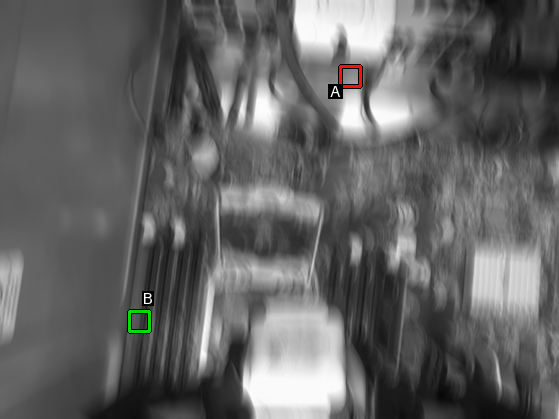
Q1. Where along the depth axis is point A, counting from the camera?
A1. 10.2 inches

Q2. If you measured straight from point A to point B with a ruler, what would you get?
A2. 9.1 inches

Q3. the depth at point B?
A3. 9.2 inches

